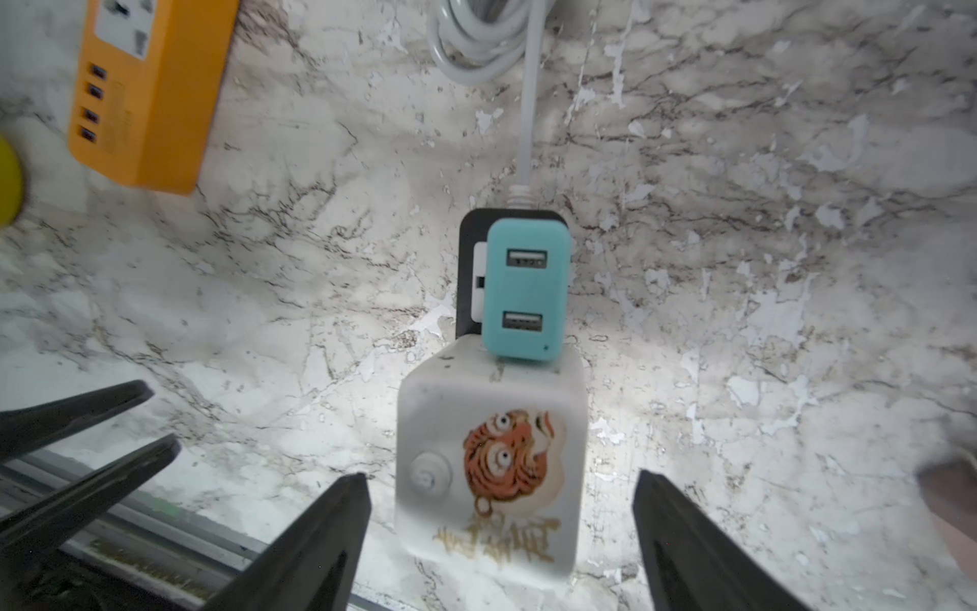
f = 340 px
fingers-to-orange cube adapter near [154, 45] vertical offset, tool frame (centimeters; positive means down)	-12
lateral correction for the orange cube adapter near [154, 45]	left
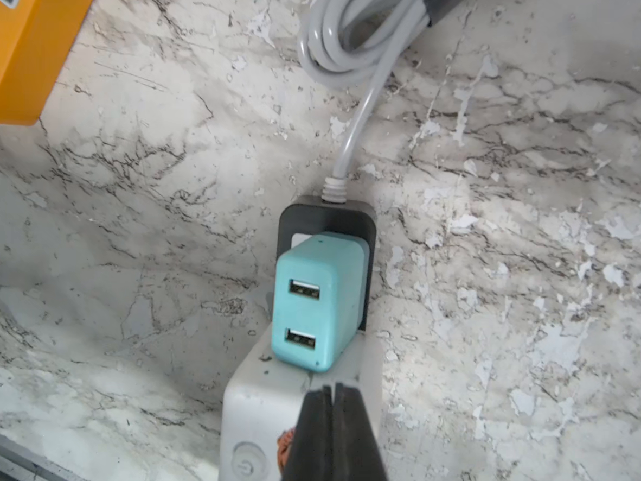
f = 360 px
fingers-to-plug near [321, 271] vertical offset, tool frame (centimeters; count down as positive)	-1
